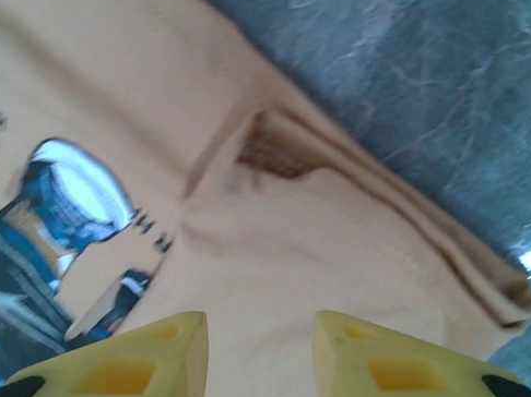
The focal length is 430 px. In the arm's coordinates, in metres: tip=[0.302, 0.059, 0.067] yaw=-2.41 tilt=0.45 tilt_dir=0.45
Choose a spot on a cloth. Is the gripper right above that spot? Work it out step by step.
Cloth: at (287, 229)
Going straight down, the gripper lands at: (327, 232)
Gap right in the picture ≈ -0.013 m
Gap up in the picture ≈ -0.002 m
Picture right, in the arm's axes = (cos(yaw), sin(yaw)) = (cos(-2.41), sin(-2.41)) = (-0.744, -0.668)
Picture up, in the arm's axes = (-sin(yaw), cos(yaw)) = (0.668, -0.744)
Move = gap right × picture right + gap up × picture up = -0.013 × (-0.744, -0.668) + (-0.002) × (0.668, -0.744) = (0.008, 0.010) m
Target = tip + move = (0.302, 0.059) + (0.008, 0.010) = (0.310, 0.069) m
Distance to move = √(0.008² + 0.010²) = 0.013 m
Lined up (within 0.02 m)? 0.013 < 0.02, so yes
